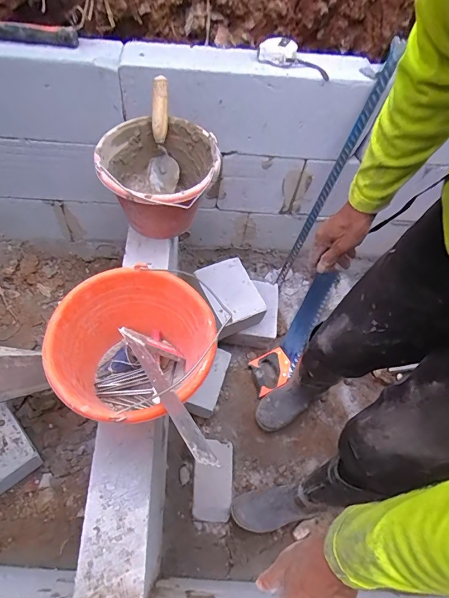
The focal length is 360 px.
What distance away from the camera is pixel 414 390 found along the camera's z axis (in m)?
0.54

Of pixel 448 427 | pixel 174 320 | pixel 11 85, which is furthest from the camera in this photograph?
pixel 11 85

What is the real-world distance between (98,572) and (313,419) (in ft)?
2.50

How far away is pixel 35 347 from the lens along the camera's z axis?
3.709 ft

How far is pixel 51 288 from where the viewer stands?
1.23 metres

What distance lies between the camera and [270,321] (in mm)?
1156

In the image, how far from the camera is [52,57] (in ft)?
2.69

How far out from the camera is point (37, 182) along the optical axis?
1.08 metres

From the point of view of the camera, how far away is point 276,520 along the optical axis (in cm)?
85.8

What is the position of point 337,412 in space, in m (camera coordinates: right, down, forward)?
(0.340, 0.352, 1.107)

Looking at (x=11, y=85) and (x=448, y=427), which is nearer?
(x=448, y=427)

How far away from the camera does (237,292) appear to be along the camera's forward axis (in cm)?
106.1

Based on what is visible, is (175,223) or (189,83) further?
(189,83)

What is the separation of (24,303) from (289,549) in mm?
1146

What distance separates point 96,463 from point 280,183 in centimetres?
89.6

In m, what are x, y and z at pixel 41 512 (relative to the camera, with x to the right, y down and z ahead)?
(-0.483, 0.564, 0.858)

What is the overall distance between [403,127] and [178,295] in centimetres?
35.6

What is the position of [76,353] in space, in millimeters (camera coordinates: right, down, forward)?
(-238, 88, 546)

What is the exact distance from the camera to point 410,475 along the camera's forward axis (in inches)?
23.23

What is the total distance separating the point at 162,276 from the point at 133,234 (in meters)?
0.31

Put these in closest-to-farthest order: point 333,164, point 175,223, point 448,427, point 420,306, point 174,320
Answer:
point 448,427, point 420,306, point 174,320, point 175,223, point 333,164

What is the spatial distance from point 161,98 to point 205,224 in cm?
52.5
